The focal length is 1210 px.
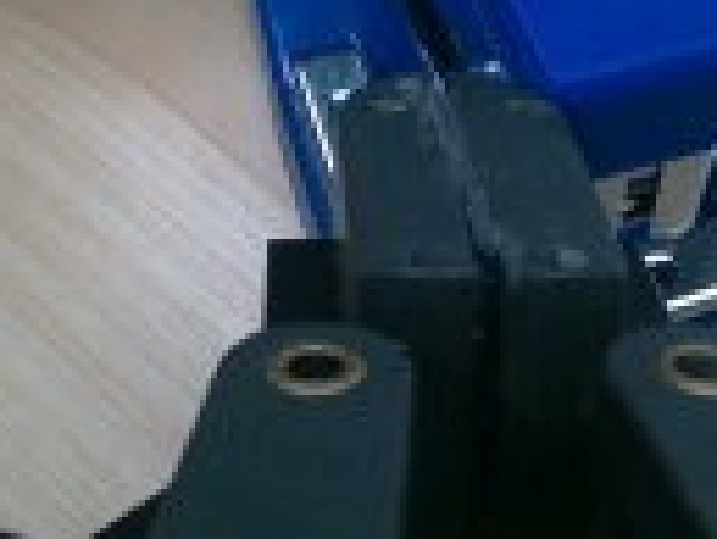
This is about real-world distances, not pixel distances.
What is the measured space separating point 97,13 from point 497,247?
0.115 meters

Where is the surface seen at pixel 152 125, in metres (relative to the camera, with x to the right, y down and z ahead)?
(-0.029, -0.020, 0.167)

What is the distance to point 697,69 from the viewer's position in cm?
8.9

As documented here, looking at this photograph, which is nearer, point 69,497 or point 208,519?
point 208,519

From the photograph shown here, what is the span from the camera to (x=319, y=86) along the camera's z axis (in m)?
0.148

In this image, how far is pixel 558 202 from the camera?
8.1 centimetres

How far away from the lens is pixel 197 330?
0.498 ft

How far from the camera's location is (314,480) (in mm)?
63

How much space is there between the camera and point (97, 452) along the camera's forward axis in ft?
0.476

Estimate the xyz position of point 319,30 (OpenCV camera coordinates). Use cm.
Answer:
(-0.5, -3.2, 15.7)

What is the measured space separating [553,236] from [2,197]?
0.104 meters

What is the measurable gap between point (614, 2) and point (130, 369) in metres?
0.084

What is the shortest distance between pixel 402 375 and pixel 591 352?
0.046 ft

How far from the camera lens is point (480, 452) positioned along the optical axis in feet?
0.270

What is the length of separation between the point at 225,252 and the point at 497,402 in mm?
82

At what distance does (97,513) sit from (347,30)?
0.067 meters

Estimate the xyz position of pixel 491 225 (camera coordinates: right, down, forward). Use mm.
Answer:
(9, -3, 80)

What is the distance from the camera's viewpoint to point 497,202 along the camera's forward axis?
82mm

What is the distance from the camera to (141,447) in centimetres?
14.5
